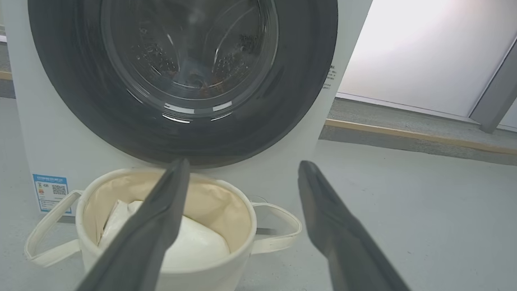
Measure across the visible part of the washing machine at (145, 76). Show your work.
Actual span ~ 58.3 cm
Opposite edges: (13, 76), (341, 76)
Apparent span = 341 - 13 = 328 px
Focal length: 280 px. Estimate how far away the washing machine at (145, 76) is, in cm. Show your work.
Distance from the camera = focal length * actual span / apparent span = 280 * 58.3 / 328 = 49.8 cm
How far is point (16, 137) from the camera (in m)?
0.900
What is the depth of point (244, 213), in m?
0.536
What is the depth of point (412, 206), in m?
1.037
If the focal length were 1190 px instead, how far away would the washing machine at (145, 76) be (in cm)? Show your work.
Distance from the camera = focal length * actual span / apparent span = 1190 * 58.3 / 328 = 211.5 cm
